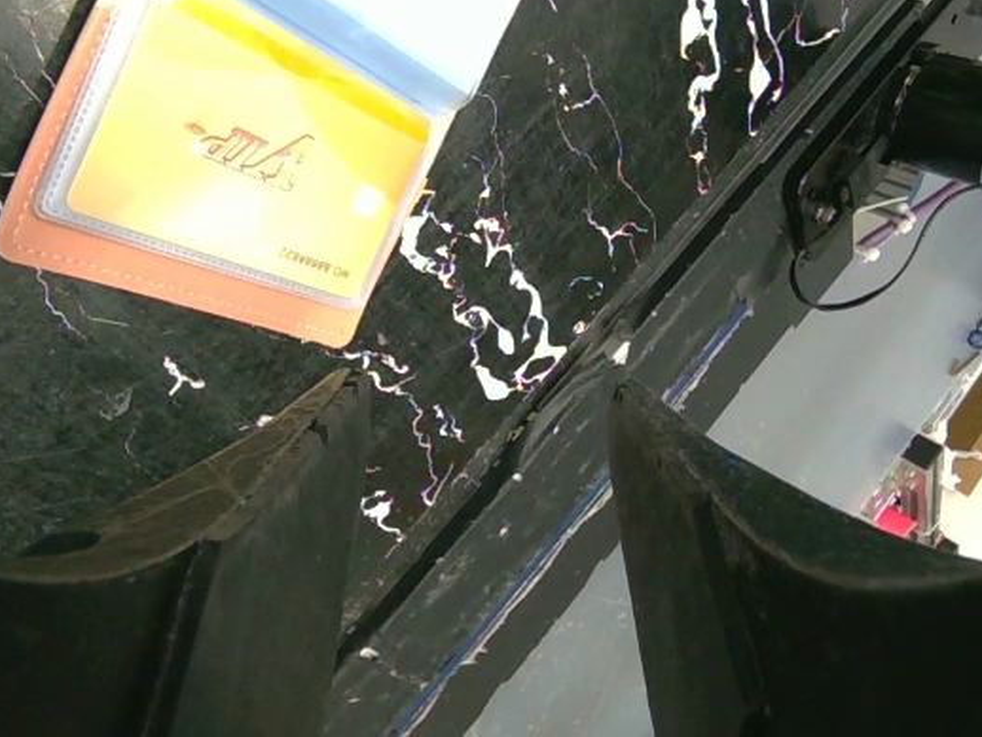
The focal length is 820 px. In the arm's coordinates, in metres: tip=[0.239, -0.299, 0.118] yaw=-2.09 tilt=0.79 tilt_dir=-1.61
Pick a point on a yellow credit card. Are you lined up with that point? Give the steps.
Yellow credit card: at (253, 154)
Going straight down, the gripper lands at: (251, 223)
Gap right in the image: about 0.004 m
Gap up in the image: about 0.017 m
Image right, in the arm's axes = (cos(yaw), sin(yaw)) = (cos(-2.09), sin(-2.09)) = (-0.496, -0.868)
Image up, in the arm's axes = (-sin(yaw), cos(yaw)) = (0.868, -0.496)
Move = gap right * image right + gap up * image up = 0.004 * (-0.496, -0.868) + 0.017 * (0.868, -0.496) = (0.013, -0.012) m
Target = tip + move = (0.239, -0.299) + (0.013, -0.012) = (0.252, -0.311) m
Length of the move = sqrt(0.013^2 + (-0.012)^2) = 0.018 m
Lined up (within 0.02 m)? 0.018 < 0.02, so yes
